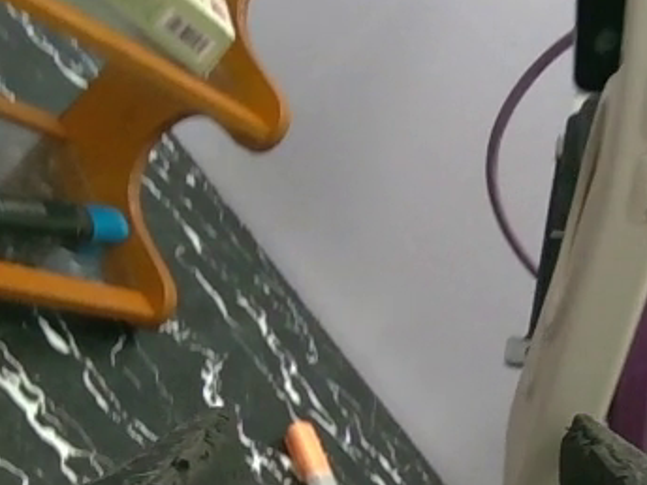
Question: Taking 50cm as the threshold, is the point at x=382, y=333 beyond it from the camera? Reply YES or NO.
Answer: YES

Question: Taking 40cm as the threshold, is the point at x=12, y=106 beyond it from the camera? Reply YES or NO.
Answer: YES

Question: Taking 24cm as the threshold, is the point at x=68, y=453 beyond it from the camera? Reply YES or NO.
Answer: YES

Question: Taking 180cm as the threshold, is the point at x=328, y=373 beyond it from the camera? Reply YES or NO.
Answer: NO

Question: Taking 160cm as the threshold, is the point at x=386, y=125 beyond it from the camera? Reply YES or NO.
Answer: NO

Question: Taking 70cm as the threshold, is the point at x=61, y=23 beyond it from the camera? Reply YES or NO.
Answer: NO

